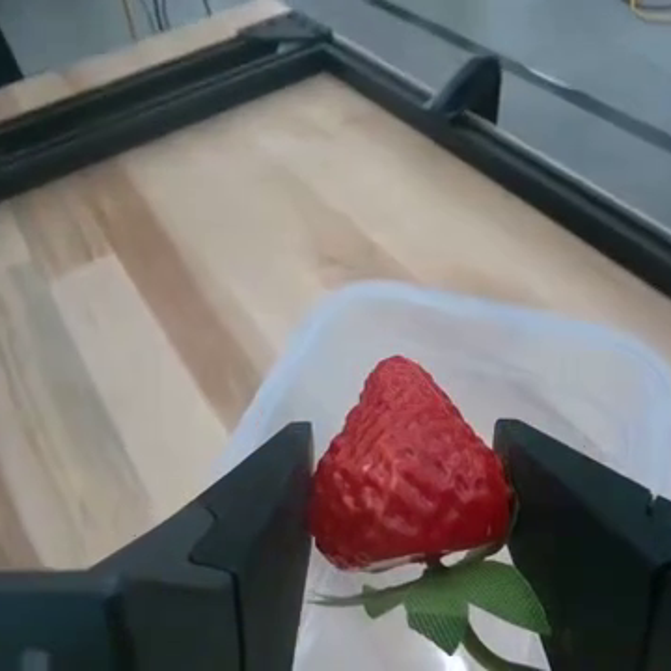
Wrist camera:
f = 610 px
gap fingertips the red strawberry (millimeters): 17
